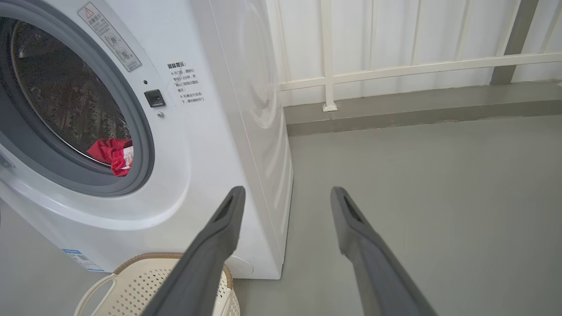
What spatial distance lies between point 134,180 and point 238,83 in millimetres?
253

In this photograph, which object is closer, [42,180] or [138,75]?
[138,75]

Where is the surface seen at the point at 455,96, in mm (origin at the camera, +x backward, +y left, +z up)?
(-1003, -827, 293)

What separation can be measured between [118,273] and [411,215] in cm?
73.4

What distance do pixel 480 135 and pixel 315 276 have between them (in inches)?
33.63

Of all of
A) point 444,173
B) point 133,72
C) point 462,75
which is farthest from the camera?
point 462,75

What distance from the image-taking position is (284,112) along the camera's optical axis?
117.6cm

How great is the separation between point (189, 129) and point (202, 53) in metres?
0.099

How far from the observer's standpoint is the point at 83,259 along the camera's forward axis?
0.556m

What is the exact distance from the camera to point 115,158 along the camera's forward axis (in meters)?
0.433

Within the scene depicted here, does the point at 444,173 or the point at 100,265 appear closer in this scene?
the point at 100,265

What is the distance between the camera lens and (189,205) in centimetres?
37.0

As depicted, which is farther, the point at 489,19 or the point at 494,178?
the point at 489,19

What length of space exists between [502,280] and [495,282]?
0.018 m

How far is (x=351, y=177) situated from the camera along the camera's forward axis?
769 mm

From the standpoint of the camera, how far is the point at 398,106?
102.6 cm

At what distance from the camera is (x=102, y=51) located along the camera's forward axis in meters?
0.258

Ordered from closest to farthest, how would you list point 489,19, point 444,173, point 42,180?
point 42,180
point 444,173
point 489,19

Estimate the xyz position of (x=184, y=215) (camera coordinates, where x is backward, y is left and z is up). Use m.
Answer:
(-0.388, 0.174, -0.104)

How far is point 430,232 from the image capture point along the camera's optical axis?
0.541m

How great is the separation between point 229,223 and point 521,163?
38.80 inches

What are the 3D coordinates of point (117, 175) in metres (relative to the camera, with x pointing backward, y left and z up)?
(-0.436, 0.335, -0.036)

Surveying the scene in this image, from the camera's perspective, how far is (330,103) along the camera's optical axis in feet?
3.504
